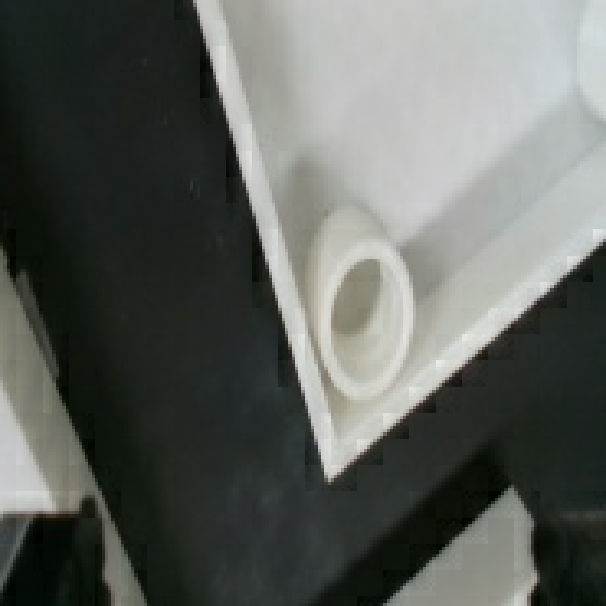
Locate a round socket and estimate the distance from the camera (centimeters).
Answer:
[361,303], 19.3 centimeters

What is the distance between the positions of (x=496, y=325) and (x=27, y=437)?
0.509 ft

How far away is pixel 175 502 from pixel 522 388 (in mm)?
147

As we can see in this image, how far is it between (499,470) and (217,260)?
0.443ft

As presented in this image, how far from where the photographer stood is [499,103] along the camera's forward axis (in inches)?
7.65

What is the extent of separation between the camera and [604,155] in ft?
0.661

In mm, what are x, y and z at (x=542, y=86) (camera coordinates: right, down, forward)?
(89, -46, 197)

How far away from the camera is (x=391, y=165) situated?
0.624 ft

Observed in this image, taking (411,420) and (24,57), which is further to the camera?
(411,420)

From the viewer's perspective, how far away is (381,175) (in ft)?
0.624

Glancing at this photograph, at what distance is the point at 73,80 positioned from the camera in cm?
16.4

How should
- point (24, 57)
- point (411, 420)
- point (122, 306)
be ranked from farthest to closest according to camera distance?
point (411, 420)
point (122, 306)
point (24, 57)

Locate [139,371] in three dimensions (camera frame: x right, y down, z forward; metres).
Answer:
(-0.060, 0.014, 0.188)

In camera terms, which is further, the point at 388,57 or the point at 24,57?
the point at 388,57

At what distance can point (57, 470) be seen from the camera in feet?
0.549

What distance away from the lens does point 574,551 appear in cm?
7.6

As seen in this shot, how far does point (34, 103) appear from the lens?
16.2cm

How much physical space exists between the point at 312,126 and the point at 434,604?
124mm
